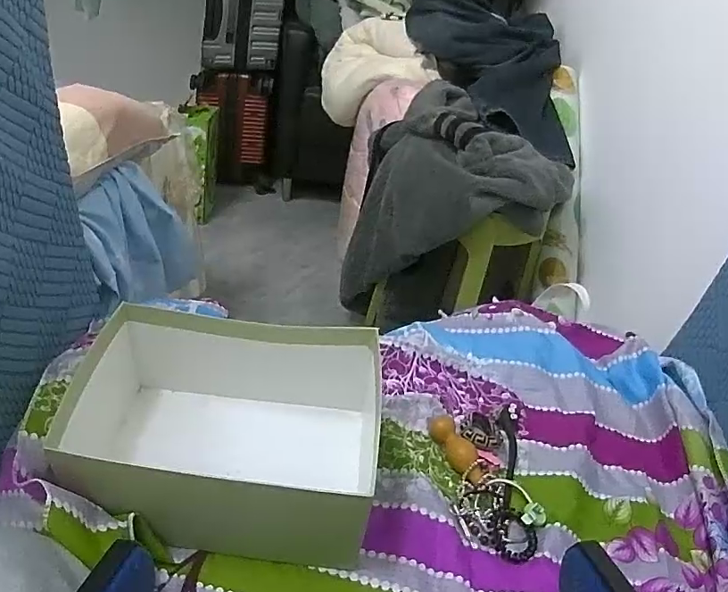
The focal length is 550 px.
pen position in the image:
not in view
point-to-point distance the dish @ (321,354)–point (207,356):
no dish in view
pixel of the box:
(225,480)
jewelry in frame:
yes
